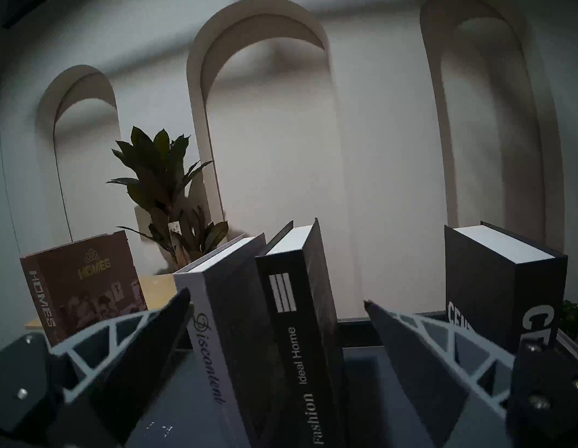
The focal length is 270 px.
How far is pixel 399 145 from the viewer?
1.35 m

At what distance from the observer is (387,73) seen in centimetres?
130.6

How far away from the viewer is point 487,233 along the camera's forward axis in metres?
0.25

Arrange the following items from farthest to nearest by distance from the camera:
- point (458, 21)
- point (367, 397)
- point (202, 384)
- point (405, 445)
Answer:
point (458, 21), point (202, 384), point (367, 397), point (405, 445)

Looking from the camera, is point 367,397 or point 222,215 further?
point 222,215

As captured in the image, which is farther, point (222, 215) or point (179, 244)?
point (222, 215)

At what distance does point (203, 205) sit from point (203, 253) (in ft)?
0.93

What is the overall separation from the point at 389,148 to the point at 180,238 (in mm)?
1203

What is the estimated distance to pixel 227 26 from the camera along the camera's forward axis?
1.50 meters

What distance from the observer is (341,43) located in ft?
4.29

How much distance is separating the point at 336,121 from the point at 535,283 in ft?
5.00

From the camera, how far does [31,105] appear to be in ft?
4.96

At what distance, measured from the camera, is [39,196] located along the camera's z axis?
1604 mm

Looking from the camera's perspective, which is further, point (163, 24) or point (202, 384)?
point (163, 24)

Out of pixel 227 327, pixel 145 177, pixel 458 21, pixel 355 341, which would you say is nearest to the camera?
pixel 227 327

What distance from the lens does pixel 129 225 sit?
1.75 metres

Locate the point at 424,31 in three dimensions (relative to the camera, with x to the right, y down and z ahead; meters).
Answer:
(0.808, -1.149, 1.412)

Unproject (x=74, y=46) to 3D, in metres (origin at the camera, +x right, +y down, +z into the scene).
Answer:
(-1.435, -1.216, 1.434)

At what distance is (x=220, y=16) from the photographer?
1388mm

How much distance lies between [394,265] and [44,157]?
2484mm

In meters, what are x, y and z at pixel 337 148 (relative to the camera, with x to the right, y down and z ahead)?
(0.286, -0.444, 1.563)

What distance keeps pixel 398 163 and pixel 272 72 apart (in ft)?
2.97

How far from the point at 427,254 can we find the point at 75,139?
2.47 metres
